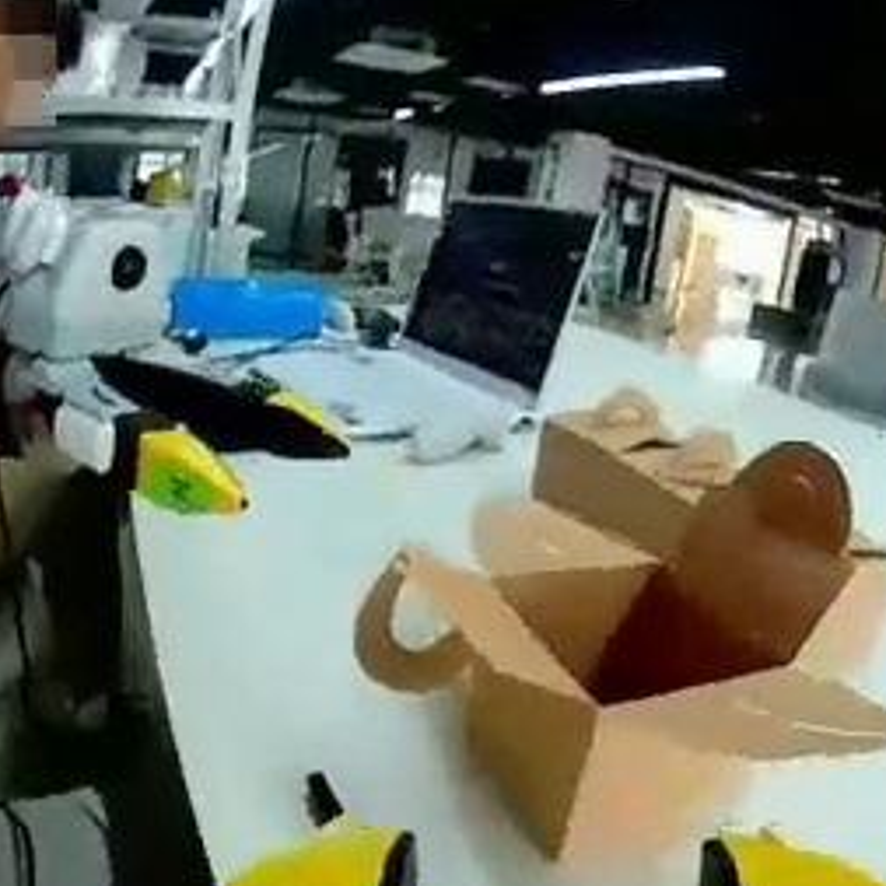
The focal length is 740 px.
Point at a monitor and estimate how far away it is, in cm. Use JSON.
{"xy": [502, 278], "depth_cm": 91.8}
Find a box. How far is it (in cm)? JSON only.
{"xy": [611, 471], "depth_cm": 52.8}
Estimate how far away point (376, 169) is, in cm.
540.4
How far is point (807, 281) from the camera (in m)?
5.141
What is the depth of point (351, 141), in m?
5.321
